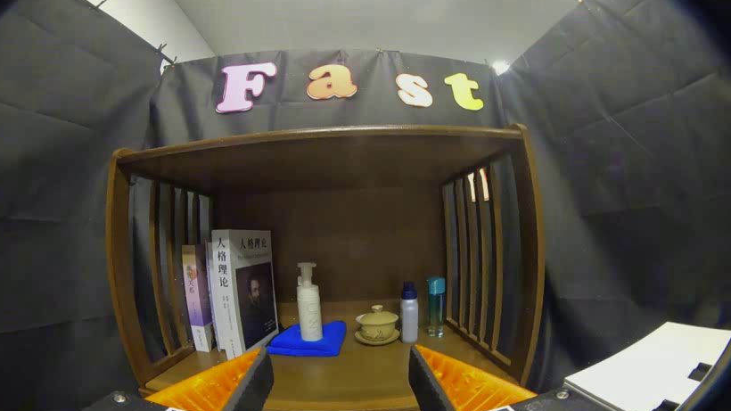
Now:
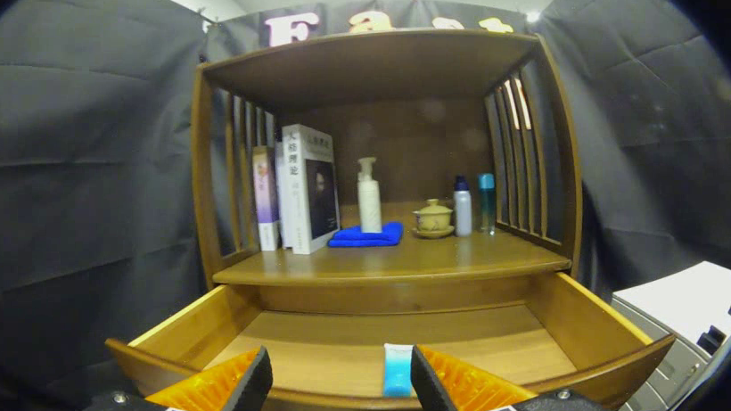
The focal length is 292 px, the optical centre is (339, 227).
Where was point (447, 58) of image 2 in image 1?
[408, 155]
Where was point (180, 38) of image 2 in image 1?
[134, 80]
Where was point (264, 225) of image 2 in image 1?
[196, 327]
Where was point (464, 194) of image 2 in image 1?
[411, 303]
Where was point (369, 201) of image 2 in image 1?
[309, 308]
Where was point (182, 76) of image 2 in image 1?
[128, 128]
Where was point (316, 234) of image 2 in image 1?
[250, 343]
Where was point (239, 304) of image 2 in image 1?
out of view
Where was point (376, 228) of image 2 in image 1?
[316, 335]
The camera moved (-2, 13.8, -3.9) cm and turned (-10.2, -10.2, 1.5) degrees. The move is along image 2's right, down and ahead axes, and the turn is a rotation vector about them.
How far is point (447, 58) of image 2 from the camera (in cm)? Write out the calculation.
Match in image 1: (408, 155)
Lens distortion: too large to triangulate
Estimated depth ≈ 39.0 cm
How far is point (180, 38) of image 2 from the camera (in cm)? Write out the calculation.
Match in image 1: (134, 80)
Lens distortion: too large to triangulate
Estimated depth ≈ 95.4 cm
